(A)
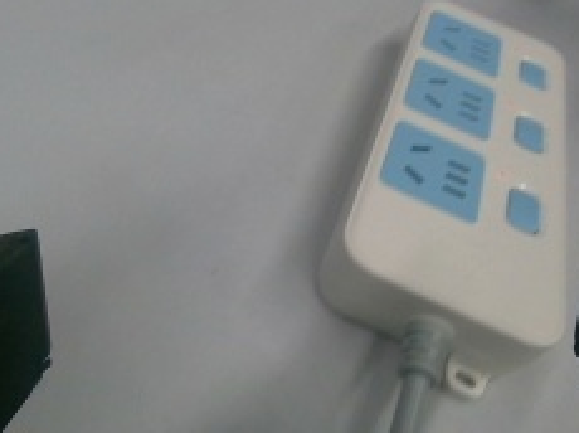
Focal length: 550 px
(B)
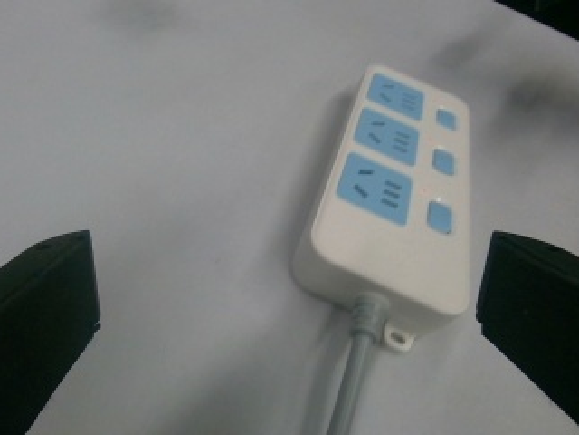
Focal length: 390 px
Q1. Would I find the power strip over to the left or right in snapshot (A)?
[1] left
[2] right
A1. [2]

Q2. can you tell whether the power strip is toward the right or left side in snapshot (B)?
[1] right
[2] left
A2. [1]

